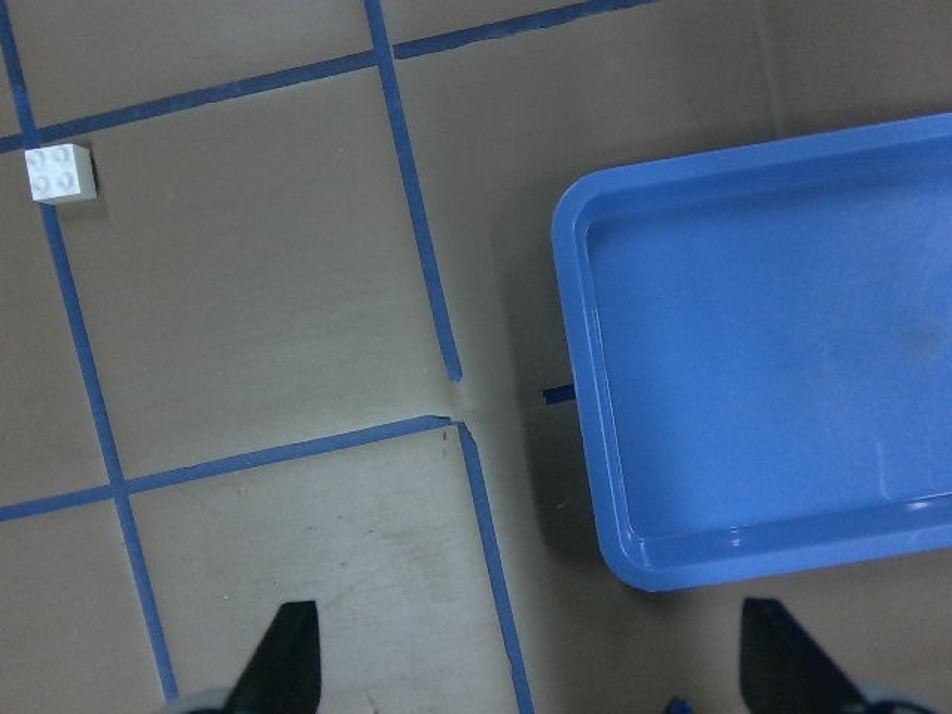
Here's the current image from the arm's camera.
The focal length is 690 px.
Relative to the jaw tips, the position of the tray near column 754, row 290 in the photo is higher.
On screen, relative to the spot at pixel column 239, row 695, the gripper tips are higher.
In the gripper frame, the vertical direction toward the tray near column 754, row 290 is up.
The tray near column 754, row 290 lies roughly 13.8 in from the fingertips.
